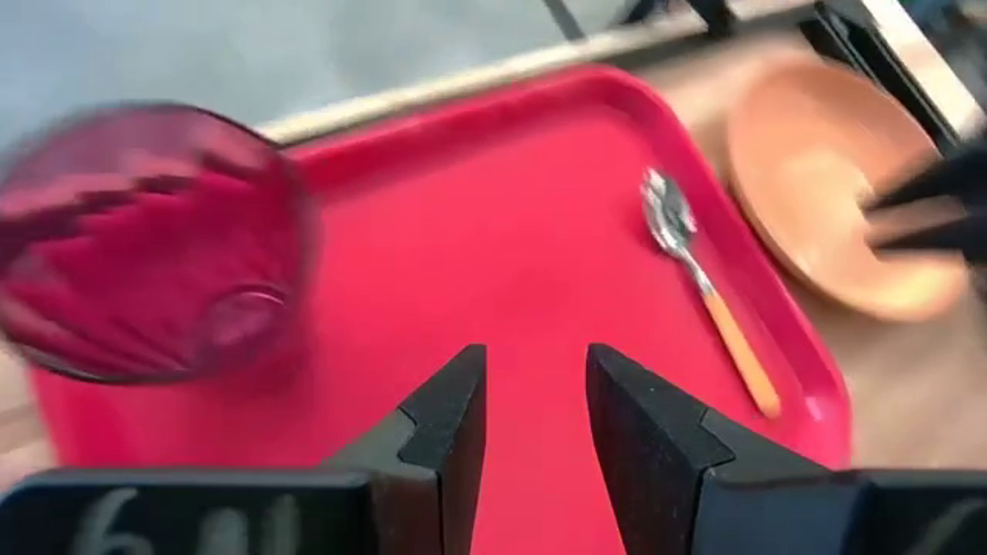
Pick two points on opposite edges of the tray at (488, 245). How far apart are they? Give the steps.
Physical size ≈ 45.3 cm
Edge pixels: (64, 460), (768, 261)
Size in pixels = √((768 - 64)² + (460 - 261)²) = 732 px
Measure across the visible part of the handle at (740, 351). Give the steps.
Physical size ≈ 10.2 cm
Edge pixels: (708, 292), (776, 416)
Size in pixels = √((776 - 708)² + (416 - 292)²) = 141 px
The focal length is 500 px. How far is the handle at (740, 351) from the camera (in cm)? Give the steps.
Depth = focal length · physical size / size in pixels = 500 · 10.2 / 141 = 36.2 cm
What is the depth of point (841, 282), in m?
0.43
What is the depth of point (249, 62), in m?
1.34
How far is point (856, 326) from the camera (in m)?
0.42
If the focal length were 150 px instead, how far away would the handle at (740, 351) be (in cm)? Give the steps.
Depth = focal length · physical size / size in pixels = 150 · 10.2 / 141 = 10.9 cm
